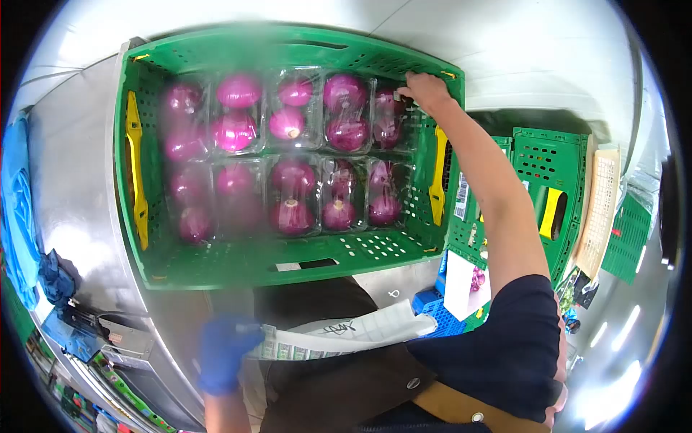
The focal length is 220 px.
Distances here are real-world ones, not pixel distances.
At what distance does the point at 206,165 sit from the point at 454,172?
0.493 metres

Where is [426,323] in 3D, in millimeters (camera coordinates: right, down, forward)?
(132, 167, 284)

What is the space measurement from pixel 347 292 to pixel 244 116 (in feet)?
1.523

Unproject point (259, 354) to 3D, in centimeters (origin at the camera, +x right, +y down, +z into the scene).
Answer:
(-10.0, 18.0, 22.5)

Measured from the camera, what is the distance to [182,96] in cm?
29.6

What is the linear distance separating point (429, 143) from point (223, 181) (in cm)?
45.3

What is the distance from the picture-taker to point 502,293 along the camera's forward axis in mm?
174

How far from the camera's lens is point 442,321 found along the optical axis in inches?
64.88

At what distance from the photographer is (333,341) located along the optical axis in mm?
242

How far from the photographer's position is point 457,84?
33.5cm

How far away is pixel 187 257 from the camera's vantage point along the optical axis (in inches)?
14.76

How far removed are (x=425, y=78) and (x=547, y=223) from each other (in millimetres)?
448

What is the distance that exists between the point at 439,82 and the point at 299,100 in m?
0.281

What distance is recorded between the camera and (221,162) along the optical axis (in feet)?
1.299

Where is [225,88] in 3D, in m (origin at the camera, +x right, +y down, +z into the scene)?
(-0.209, -0.228, 0.325)

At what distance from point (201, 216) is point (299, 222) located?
0.213 m

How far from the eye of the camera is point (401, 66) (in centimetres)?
37.8

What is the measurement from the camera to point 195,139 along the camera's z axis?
344mm
